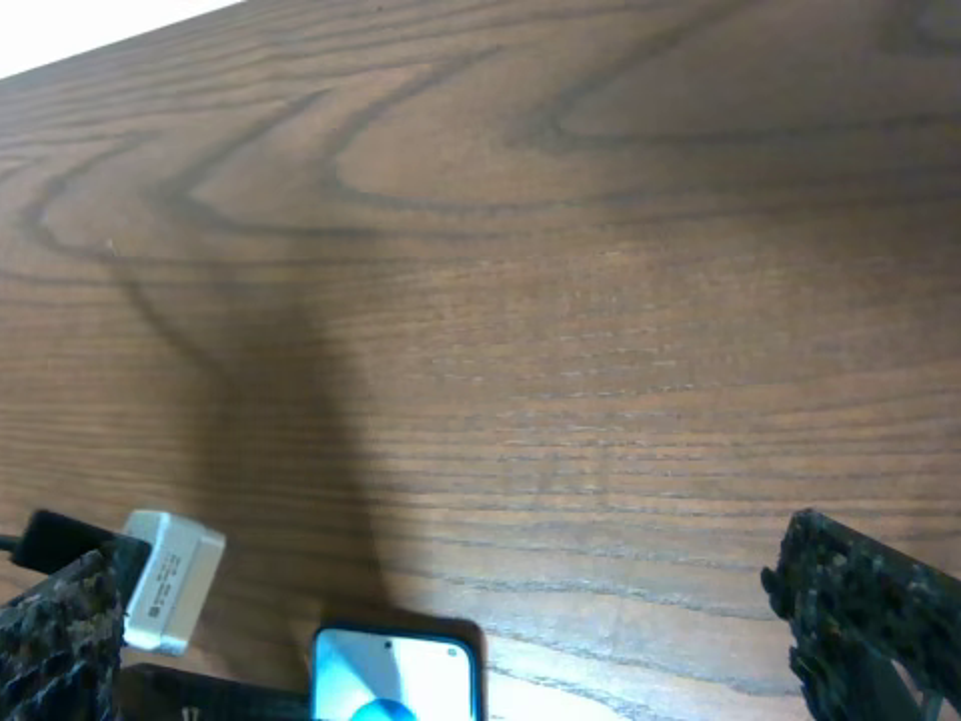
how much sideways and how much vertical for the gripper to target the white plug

left 0.087 m, then down 0.092 m

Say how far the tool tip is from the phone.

0.202 m

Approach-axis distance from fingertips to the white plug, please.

0.085 m

